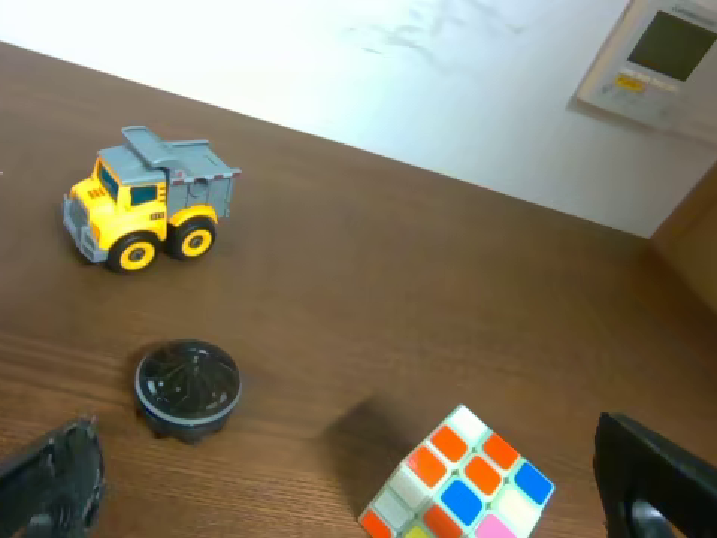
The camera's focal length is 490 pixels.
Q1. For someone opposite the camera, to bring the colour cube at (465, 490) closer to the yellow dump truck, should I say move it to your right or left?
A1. right

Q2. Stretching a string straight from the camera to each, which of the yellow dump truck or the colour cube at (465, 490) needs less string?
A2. the colour cube

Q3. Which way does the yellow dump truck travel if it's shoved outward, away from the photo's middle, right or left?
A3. left

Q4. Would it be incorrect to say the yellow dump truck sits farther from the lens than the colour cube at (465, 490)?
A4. no

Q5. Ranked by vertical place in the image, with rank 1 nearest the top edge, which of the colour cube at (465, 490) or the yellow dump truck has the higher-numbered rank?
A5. the colour cube

